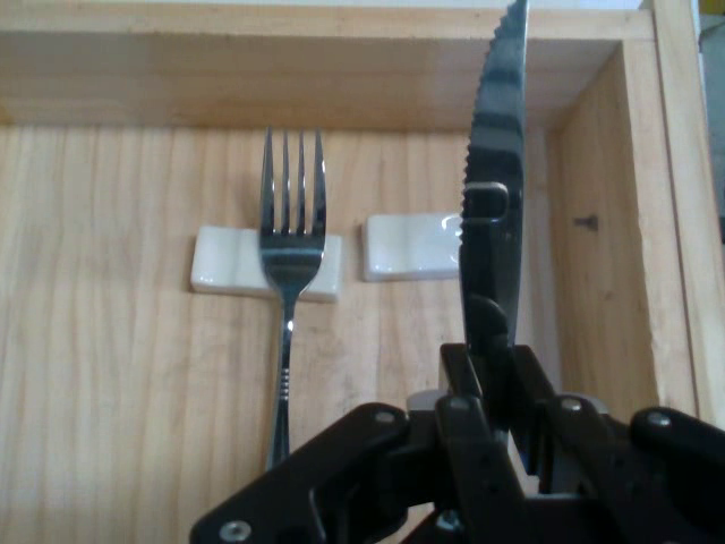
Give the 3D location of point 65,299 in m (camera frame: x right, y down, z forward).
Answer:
(-0.150, 0.014, 0.348)

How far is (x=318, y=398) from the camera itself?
13.38 inches

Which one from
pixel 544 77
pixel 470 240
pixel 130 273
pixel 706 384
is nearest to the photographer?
pixel 470 240

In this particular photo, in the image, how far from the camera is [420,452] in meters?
0.13

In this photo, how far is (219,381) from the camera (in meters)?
0.34

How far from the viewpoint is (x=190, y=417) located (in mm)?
335

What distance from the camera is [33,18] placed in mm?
292

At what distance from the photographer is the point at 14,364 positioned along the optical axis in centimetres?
33.9

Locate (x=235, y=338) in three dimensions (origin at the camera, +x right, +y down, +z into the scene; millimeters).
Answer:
(-65, 34, 345)

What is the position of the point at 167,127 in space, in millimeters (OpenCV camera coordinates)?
(-106, -77, 371)

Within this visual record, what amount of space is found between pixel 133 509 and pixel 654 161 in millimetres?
280

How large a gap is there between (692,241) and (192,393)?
235mm

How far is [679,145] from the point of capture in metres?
0.28

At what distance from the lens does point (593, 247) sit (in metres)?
0.32

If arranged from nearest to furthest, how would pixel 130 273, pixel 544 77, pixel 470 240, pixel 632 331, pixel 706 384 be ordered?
pixel 470 240
pixel 706 384
pixel 632 331
pixel 544 77
pixel 130 273

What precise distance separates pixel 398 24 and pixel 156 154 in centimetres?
15.1

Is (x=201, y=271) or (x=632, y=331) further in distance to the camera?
(x=201, y=271)

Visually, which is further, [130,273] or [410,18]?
[130,273]

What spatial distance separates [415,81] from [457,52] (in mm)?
28

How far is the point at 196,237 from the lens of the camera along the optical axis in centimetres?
34.1

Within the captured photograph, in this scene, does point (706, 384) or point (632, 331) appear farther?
point (632, 331)

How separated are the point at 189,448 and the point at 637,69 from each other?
10.47 inches

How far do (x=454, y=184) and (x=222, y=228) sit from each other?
126mm
